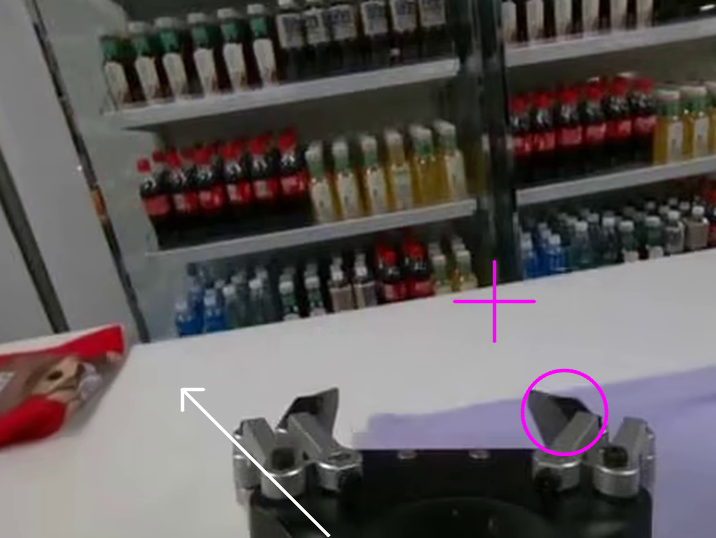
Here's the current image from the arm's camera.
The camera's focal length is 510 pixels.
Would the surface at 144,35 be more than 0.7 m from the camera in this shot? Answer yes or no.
Yes.
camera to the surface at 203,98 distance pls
1.27 m.
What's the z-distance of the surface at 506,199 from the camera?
1.25 m.
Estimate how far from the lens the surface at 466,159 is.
1.34 m.
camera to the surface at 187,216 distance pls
1.36 m.
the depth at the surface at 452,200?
1.35 m.
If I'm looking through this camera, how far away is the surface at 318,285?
1.41 m.
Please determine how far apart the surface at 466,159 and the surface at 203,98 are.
0.68 m.
